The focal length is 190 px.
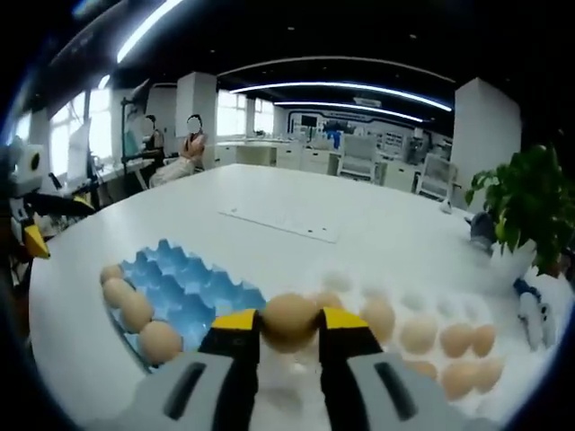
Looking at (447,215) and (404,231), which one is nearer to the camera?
(404,231)

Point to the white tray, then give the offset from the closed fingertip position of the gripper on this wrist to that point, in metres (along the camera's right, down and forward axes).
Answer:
(409,301), offset (0.133, 0.040, 0.053)

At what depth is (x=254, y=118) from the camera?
580.8 cm

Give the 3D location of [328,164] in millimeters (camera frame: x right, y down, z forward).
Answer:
(509, -765, 2385)

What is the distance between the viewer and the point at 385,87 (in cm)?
332.8

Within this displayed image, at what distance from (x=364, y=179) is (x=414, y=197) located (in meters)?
1.640

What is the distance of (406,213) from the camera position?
0.533 metres

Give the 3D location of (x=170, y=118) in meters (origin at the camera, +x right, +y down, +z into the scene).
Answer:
(-3.096, -2.706, 3.607)

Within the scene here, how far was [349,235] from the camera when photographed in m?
0.381

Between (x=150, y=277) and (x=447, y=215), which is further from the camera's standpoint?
(x=447, y=215)

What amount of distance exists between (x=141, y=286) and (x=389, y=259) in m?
0.388

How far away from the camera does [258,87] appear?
14.592 ft

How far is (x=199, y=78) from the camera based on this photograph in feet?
9.723

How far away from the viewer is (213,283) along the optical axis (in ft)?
0.679

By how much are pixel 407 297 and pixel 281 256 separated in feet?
0.668

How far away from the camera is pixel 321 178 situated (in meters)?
0.852

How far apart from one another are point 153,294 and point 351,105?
7.013 metres

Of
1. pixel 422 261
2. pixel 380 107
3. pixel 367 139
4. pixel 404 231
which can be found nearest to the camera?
pixel 422 261

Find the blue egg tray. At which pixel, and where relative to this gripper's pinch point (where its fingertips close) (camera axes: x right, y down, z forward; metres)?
(193,287), offset (-0.117, 0.016, 0.051)

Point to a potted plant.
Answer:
[530,206]

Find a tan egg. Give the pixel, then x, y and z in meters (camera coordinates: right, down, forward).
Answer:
(287, 319), at (-0.001, 0.060, 0.107)
